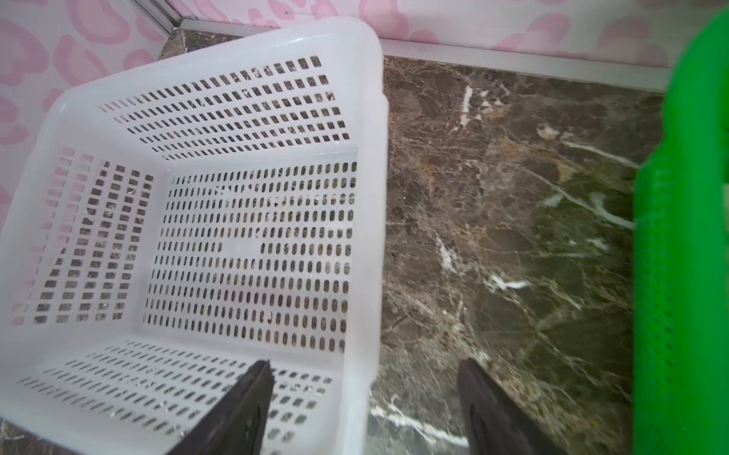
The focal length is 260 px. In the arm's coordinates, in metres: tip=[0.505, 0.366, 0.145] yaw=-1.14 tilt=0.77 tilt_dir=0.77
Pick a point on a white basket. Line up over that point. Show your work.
White basket: at (371, 197)
Going straight down, the gripper lands at: (377, 357)
Offset right in the image: about -0.002 m
Offset up in the image: about 0.074 m
Image right, in the arm's axes = (cos(yaw), sin(yaw)) = (cos(-1.14), sin(-1.14)) = (0.418, -0.909)
Image up, in the arm's axes = (-sin(yaw), cos(yaw)) = (0.909, 0.418)
Move = offset right * image right + offset up * image up = -0.002 * (0.418, -0.909) + 0.074 * (0.909, 0.418) = (0.066, 0.033) m
New position = tip + move = (0.505, 0.366) + (0.066, 0.033) = (0.571, 0.399) m
Length of the move = sqrt(0.066^2 + 0.033^2) = 0.074 m
Lined up before moving (within 0.02 m)? 0.074 >= 0.02, so no
